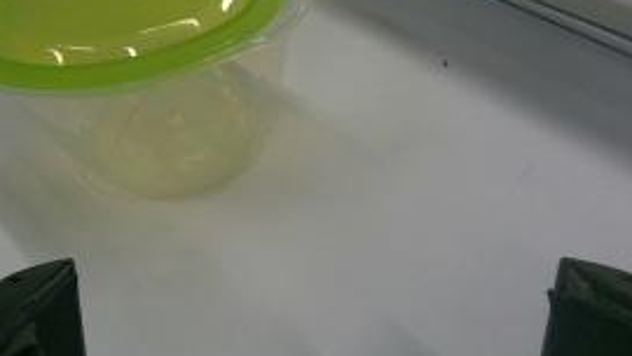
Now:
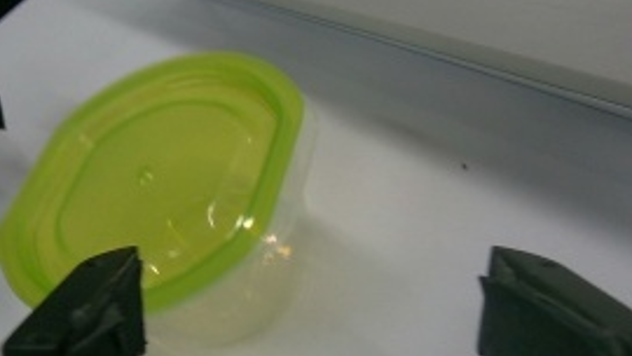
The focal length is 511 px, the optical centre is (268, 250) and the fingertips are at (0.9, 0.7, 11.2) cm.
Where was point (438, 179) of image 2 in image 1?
[418, 71]
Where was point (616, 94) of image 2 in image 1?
[601, 15]
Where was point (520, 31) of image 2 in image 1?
out of view
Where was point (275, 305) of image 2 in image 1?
[229, 167]
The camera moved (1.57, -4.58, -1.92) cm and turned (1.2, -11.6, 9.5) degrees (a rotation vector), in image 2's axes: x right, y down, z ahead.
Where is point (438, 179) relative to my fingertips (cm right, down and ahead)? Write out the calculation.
Same point in image 1: (418, 71)
Lens distortion: small
Corrected for the turn = (418, 71) rotated by (-1.2, 11.6, -9.5) degrees = (503, 37)
Parallax in y = 37 - 179 = -142 px
Pixels from centre = 37 - 250 = -213 px
Depth = (focal length × move down - pixels from centre × move ahead) / parallax = (511 × (-4.58) - (-213) × (-1.92)) / (-142) = (-2340.38 - 408.96) / (-142) = -2749.34 / (-142) = 19.4 cm
Right of the camera = (x - centre x) × depth / focal length = (438 - 268) × 19.4 / 511 = 6.5 cm
Down from the camera = (y - centre y) × depth / focal length = (179 - 250) × 19.4 / 511 = -2.7 cm
From the fingertips = (right, down, depth) - fingertips = (6.5, -2.7, 19.4) - (0.9, 0.7, 11.2) = (5.6, -3.4, 8.2) cm
Between the fingers? no
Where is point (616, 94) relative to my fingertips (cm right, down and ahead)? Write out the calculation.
Same point in image 1: (601, 15)
Lens distortion: small
Corrected for the turn = (601, 15) rotated by (-1.2, 11.6, -9.5) degrees = (714, -79)
Parallax in y = -79 - 94 = -173 px
Pixels from centre = -79 - 250 = -329 px
Depth = (focal length × move down - pixels from centre × move ahead) / parallax = (511 × (-4.58) - (-329) × (-1.92)) / (-173) = (-2340.38 - 631.68) / (-173) = -2972.06 / (-173) = 17.2 cm
Right of the camera ≈ 11.9 cm
Down from the camera ≈ -5.3 cm
From the fingertips = (right, down, depth) - fingertips = (11.9, -5.3, 17.2) - (0.9, 0.7, 11.2) = (11.0, -6.0, 6.0) cm
Between the fingers? no
